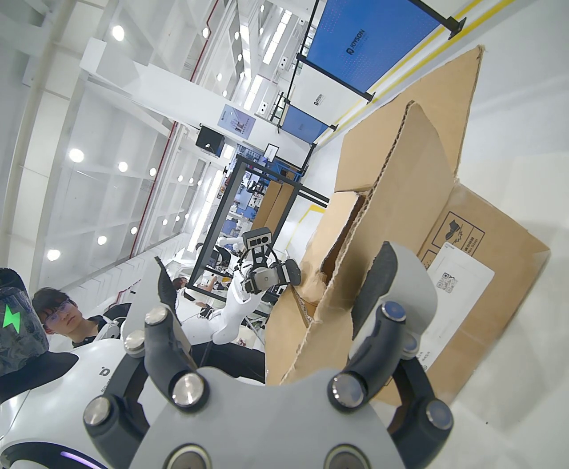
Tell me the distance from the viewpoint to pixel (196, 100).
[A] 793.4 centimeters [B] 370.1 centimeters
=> B
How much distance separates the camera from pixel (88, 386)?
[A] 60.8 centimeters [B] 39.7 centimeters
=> B
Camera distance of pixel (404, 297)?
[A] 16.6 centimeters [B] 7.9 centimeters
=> B
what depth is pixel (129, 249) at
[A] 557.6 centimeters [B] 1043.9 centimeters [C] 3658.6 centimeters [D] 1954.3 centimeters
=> A
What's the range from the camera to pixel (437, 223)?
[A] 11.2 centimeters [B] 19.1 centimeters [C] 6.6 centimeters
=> B
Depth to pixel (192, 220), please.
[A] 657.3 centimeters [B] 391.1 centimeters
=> A
